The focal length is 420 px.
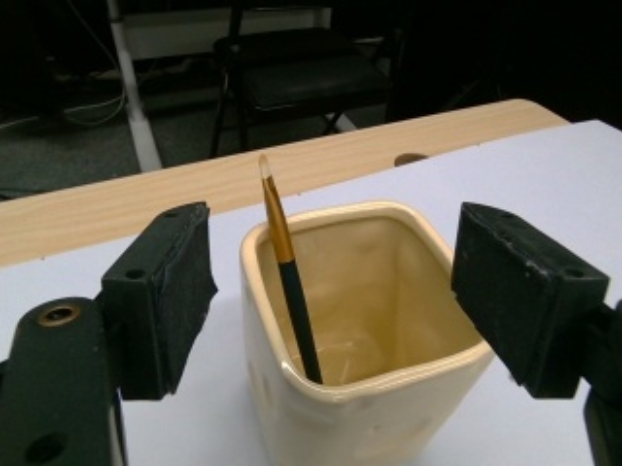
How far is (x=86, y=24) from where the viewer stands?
1525 mm

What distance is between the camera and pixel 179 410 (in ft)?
0.74

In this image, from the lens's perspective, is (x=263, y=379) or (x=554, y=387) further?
(x=263, y=379)

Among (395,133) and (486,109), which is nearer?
(395,133)

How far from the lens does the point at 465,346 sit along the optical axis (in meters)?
0.17

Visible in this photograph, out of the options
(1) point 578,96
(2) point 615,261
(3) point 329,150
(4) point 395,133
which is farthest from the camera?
(1) point 578,96

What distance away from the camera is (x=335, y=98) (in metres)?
1.03

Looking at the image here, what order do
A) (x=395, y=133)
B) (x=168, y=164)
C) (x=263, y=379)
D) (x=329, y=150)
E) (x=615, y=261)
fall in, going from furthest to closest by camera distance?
1. (x=168, y=164)
2. (x=395, y=133)
3. (x=329, y=150)
4. (x=615, y=261)
5. (x=263, y=379)

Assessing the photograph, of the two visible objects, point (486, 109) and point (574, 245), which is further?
point (486, 109)

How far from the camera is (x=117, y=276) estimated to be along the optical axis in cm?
7.1

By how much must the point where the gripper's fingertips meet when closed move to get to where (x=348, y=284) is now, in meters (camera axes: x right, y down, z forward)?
(0.011, 0.024, 0.105)

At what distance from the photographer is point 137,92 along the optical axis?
1.52 metres

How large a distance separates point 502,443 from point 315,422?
146 millimetres

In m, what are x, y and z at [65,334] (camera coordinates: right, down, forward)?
(-0.038, 0.016, 0.064)

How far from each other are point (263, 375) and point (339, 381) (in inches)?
3.56

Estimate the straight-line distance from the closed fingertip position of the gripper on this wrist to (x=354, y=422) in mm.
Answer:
63

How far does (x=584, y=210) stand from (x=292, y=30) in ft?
3.63

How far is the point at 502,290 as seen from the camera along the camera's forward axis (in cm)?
8.7

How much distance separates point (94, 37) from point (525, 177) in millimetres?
1720

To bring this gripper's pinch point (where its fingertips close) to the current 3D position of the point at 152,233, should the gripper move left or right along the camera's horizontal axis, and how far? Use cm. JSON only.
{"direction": "left", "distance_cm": 4.1}

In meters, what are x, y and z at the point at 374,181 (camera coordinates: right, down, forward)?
(0.056, -0.046, 0.381)

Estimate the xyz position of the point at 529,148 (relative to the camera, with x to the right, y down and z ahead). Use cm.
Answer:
(22.6, -8.7, 43.8)

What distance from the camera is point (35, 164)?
56.63 inches

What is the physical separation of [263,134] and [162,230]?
1539 millimetres

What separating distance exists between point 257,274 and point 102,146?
1604 mm

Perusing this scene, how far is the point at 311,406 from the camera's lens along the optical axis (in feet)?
0.42

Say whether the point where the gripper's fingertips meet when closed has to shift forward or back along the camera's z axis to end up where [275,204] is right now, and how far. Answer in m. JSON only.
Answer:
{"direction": "forward", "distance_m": 0.059}
